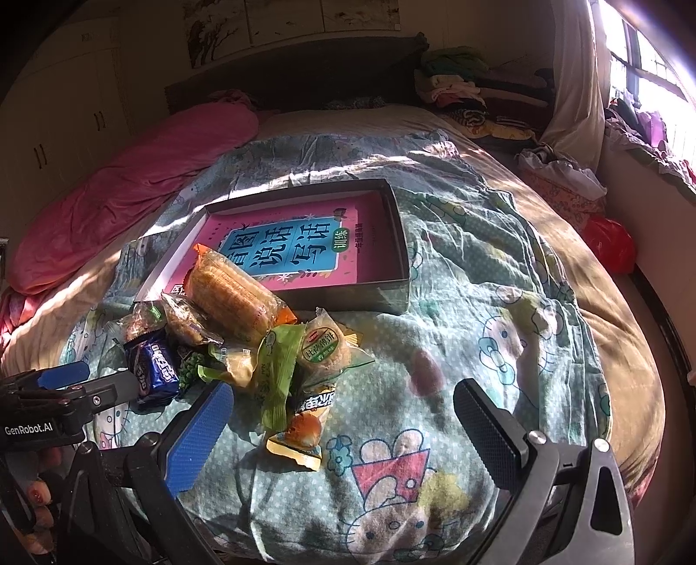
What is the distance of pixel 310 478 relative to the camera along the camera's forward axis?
6.00 inches

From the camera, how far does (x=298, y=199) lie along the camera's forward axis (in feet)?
1.25

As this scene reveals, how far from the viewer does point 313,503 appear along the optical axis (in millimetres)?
141

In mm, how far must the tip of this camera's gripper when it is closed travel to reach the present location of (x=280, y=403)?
63

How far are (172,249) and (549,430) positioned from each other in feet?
1.50

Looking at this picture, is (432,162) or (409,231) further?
(432,162)

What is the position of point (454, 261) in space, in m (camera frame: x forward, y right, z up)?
(0.280, 0.123, 0.048)

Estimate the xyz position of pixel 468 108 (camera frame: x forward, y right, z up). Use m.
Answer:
(1.095, 0.701, 1.114)

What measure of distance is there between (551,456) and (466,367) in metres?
0.14

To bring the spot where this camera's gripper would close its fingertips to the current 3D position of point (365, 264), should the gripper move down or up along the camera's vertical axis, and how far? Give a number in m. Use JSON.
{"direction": "up", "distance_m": 0.077}

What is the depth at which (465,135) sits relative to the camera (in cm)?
116.6

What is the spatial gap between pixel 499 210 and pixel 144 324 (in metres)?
0.47

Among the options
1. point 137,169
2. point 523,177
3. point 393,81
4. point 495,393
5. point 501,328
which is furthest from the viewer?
point 393,81

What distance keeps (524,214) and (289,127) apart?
1083 mm

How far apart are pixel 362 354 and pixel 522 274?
0.673 ft

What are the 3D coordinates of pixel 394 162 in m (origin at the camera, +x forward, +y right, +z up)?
(0.498, 0.104, 0.298)

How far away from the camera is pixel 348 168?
508 millimetres

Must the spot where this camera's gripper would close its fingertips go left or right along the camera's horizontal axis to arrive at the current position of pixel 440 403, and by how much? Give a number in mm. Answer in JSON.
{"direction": "right", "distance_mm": 65}

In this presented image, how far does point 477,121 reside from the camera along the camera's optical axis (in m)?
1.10

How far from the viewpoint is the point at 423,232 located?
11.50 inches

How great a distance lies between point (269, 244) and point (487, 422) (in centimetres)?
30.3

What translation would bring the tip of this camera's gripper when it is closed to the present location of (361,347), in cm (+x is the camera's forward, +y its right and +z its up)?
(8.6, 1.2, 0.1)

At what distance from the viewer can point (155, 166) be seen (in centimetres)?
54.9

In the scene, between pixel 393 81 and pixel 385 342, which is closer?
pixel 385 342

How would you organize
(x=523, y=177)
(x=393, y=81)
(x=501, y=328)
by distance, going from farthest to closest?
1. (x=393, y=81)
2. (x=523, y=177)
3. (x=501, y=328)

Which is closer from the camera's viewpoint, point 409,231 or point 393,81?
point 409,231

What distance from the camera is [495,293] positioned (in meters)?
0.24
